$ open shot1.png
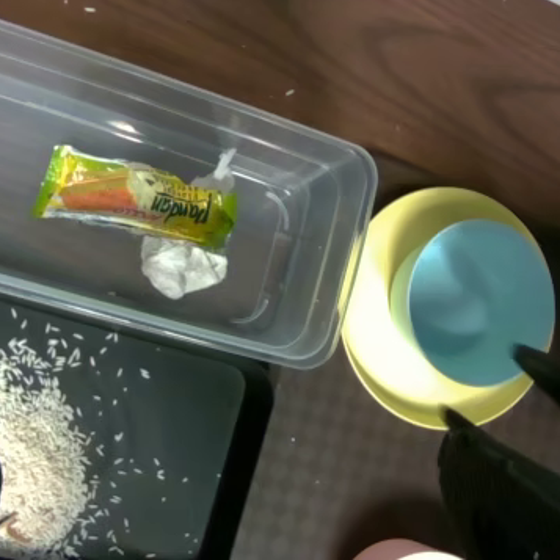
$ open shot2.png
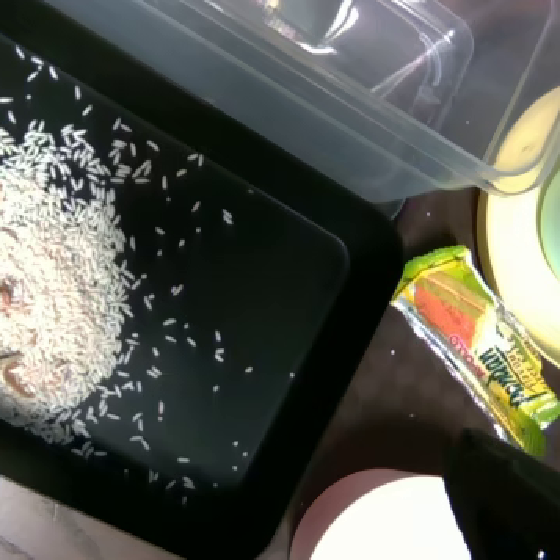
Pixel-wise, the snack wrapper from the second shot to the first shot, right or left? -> left
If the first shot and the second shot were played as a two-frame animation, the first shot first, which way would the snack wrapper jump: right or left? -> right
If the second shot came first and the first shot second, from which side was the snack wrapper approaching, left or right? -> right
